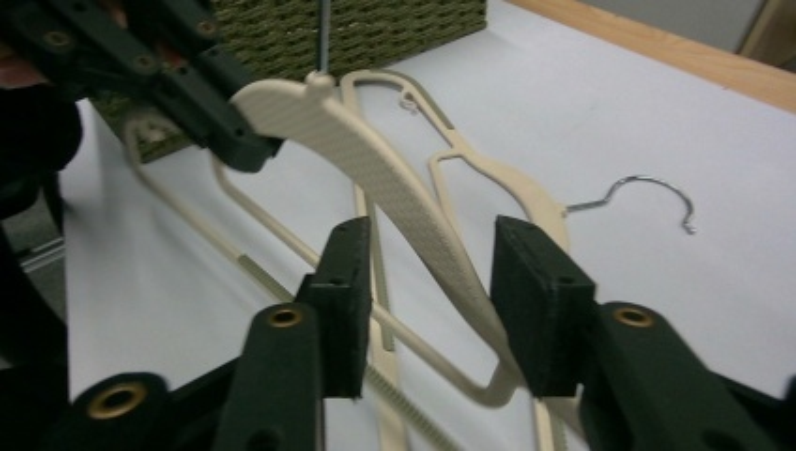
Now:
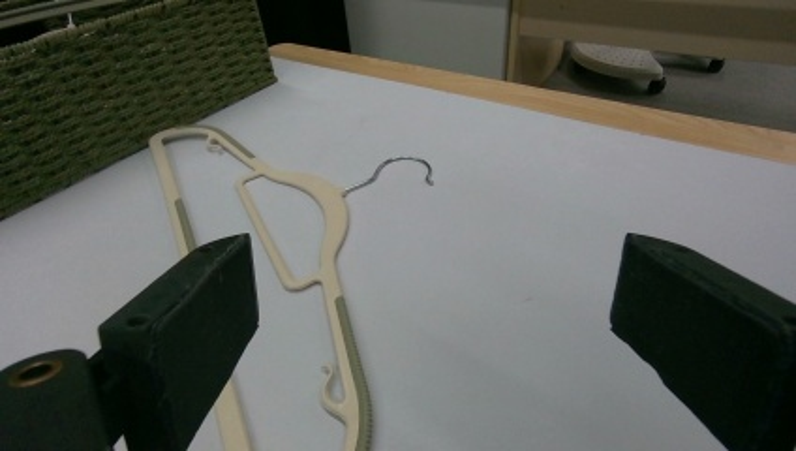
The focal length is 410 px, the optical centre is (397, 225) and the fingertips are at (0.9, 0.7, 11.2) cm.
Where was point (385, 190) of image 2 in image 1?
[620, 222]
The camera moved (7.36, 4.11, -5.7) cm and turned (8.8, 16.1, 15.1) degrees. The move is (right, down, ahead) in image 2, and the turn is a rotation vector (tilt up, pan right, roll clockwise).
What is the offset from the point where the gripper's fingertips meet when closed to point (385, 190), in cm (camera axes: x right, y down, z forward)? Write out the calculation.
In image 1: (620, 222)
Lens distortion: small
With the camera's turn undone = (620, 222) rotated by (-8.8, -16.1, -15.1) degrees = (489, 244)
Parallax in x = 489 - 385 = 104 px
Pixels from centre = 489 - 397 = 92 px
Depth = (focal length * move right - pixels from centre * move ahead) / parallax = (410 * 7.36 - 92 * (-5.7)) / 104 = (3017.6 - (-524.4)) / 104 = 3542 / 104 = 34.1 cm
Right of the camera = (x - centre x) * depth / focal length = (385 - 397) * 34.1 / 410 = -1.0 cm
Down from the camera = (y - centre y) * depth / focal length = (190 - 225) * 34.1 / 410 = -2.9 cm
Offset = (right, down, depth) - fingertips = (-1.0, -2.9, 34.1) - (0.9, 0.7, 11.2) = (-1.9, -3.6, 22.9) cm
Would the fingertips close on that exact spot? no
